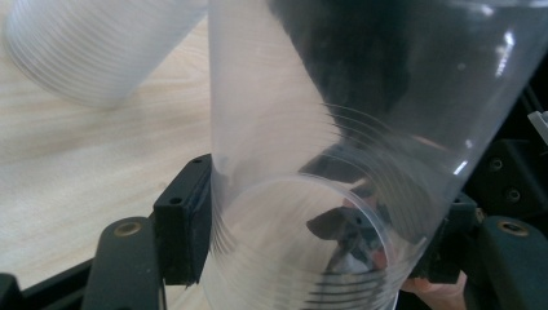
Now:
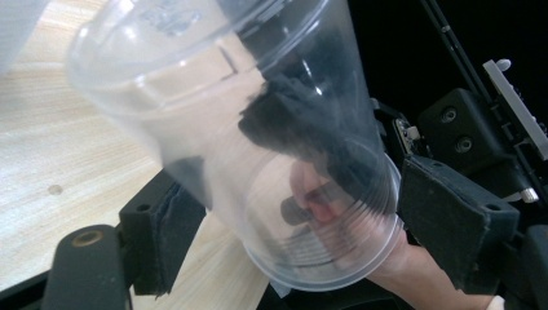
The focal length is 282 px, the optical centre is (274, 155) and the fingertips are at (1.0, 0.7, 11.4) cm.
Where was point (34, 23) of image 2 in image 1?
[170, 48]
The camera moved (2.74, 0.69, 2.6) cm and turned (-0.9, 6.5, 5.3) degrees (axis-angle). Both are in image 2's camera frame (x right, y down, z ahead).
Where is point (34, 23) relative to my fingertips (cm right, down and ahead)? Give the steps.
In image 1: (170, 48)
Lens distortion: small
With the camera's turn undone = (170, 48) rotated by (0.9, -6.5, -5.3) degrees = (121, 49)
Parallax in x = 121 - 34 = 87 px
Pixels from centre = 121 - 274 = -153 px
Depth = (focal length · move right - pixels from centre · move ahead) / parallax = (282 · 2.74 - (-153) · 2.6) / 87 = (772.68 - (-397.8)) / 87 = 1170.48 / 87 = 13.5 cm
Right of the camera = (x - centre x) · depth / focal length = (34 - 274) · 13.5 / 282 = -11.5 cm
Down from the camera = (y - centre y) · depth / focal length = (23 - 155) · 13.5 / 282 = -6.3 cm
Offset = (right, down, depth) - fingertips = (-11.5, -6.3, 13.5) - (1.0, 0.7, 11.4) = (-12.5, -7.0, 2.1) cm
Between the fingers? no
